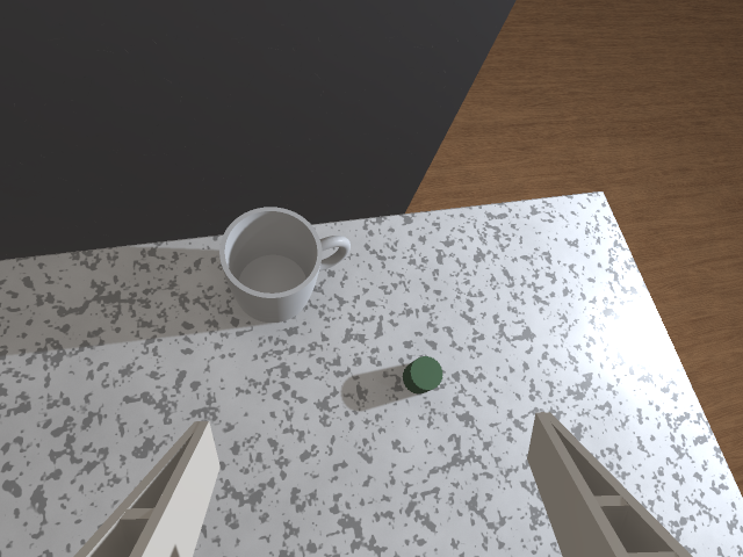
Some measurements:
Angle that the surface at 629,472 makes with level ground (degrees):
0
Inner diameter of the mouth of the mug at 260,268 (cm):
7
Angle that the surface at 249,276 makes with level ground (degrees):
1
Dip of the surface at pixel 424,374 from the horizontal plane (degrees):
0
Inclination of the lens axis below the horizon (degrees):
66
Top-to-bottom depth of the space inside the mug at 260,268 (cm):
8
